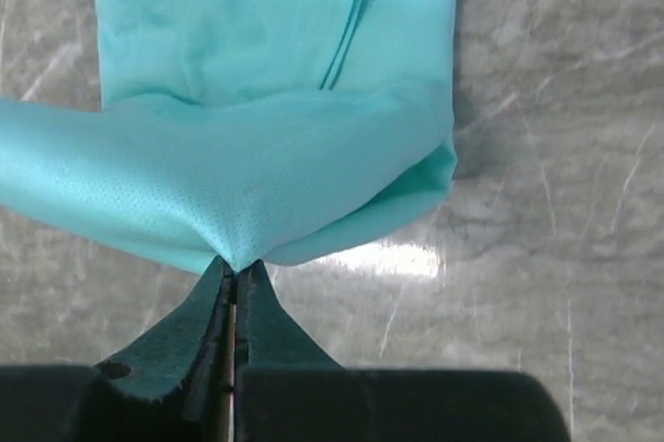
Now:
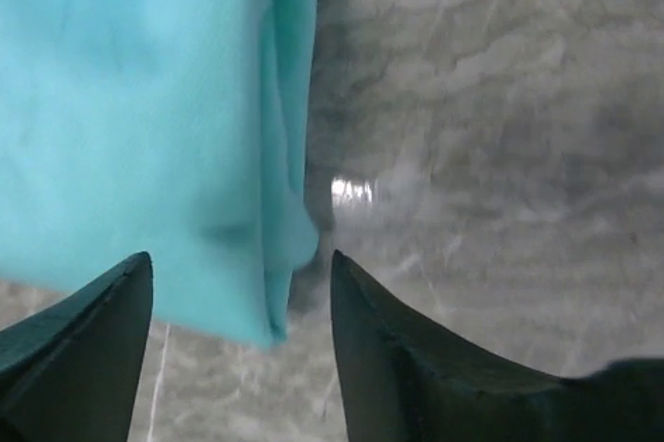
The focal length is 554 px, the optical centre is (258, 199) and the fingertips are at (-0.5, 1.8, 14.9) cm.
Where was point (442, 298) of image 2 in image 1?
[533, 127]
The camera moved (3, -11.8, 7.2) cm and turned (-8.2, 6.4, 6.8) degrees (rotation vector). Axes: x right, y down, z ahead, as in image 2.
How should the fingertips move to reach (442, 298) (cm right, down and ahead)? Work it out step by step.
Match in image 1: (533, 127)
Lens distortion: small
Without the rotation = (533, 127) rotated by (8.2, -6.4, -6.8) degrees = (452, 21)
Disparity in y = 21 - 298 = -277 px
Pixels from centre = 21 - 199 = -178 px
Depth = (focal length × move down - pixels from centre × move ahead) / disparity = (554 × (-11.8) - (-178) × 7.2) / (-277) = (-6537.2 - (-1281.6)) / (-277) = -5255.6 / (-277) = 19.0 cm
Right of the camera = (x - centre x) × depth / focal length = (442 - 258) × 19.0 / 554 = 6.3 cm
Down from the camera = (y - centre y) × depth / focal length = (298 - 199) × 19.0 / 554 = 3.4 cm
Offset = (right, down, depth) - fingertips = (6.3, 3.4, 19.0) - (-0.5, 1.8, 14.9) = (6.8, 1.6, 4.1) cm
Between the fingers? no
